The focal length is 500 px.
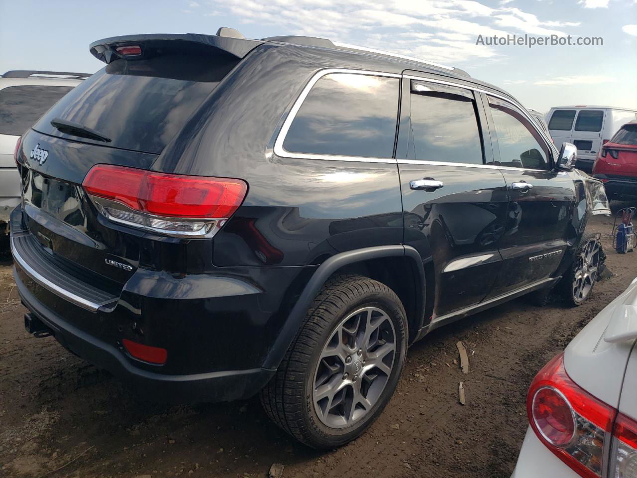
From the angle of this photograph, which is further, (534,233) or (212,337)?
(534,233)

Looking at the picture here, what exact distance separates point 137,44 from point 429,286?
6.34ft

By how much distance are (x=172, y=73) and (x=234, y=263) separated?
934 millimetres

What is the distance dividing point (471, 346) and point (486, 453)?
1.30 m

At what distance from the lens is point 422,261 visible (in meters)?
2.69

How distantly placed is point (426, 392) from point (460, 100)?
1.82 meters

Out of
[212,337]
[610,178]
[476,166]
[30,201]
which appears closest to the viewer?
[212,337]

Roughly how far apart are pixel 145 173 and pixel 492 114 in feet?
8.01

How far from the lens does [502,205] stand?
3289mm

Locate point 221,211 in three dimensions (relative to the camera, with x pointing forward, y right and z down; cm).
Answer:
(188, -36, -10)

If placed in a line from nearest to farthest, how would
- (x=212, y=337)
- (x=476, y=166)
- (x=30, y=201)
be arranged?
(x=212, y=337) → (x=30, y=201) → (x=476, y=166)

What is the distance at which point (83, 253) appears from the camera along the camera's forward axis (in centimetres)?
212

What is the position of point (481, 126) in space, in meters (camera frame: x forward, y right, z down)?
(3.30, 1.07, -0.74)

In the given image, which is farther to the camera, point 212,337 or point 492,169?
point 492,169

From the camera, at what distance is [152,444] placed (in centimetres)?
244

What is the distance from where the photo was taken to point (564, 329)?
13.7 ft

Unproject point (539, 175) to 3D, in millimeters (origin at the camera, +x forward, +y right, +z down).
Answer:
(3758, 1648, -477)

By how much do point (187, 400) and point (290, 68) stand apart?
147 cm

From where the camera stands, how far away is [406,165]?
105 inches

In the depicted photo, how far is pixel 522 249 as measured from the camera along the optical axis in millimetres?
3598

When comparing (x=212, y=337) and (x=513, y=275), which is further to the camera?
(x=513, y=275)

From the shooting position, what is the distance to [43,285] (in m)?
2.26

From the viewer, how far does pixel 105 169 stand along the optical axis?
199 centimetres
